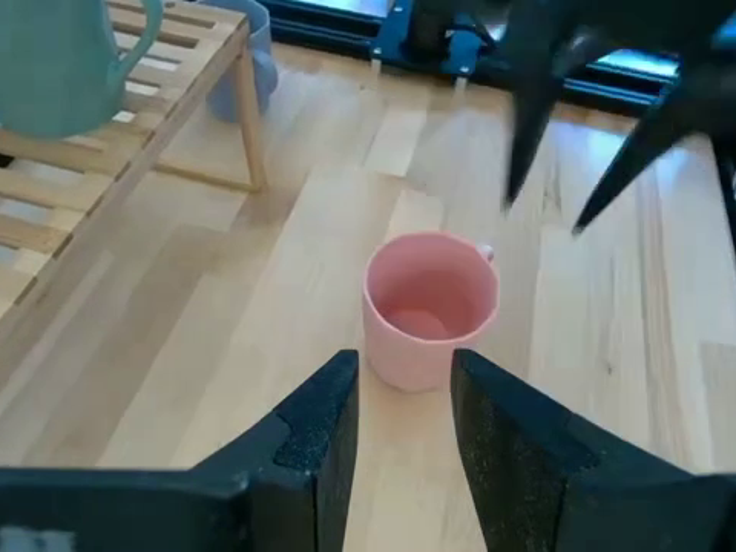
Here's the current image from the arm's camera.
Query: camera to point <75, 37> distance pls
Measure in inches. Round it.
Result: Approximately 9 inches
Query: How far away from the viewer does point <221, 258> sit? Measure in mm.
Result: Approximately 442 millimeters
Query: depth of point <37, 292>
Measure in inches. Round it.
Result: Approximately 9 inches
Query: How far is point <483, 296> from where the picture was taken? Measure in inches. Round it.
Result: Approximately 13 inches
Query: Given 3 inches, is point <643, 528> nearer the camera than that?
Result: Yes
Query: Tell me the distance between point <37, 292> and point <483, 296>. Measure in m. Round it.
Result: Approximately 0.26 meters
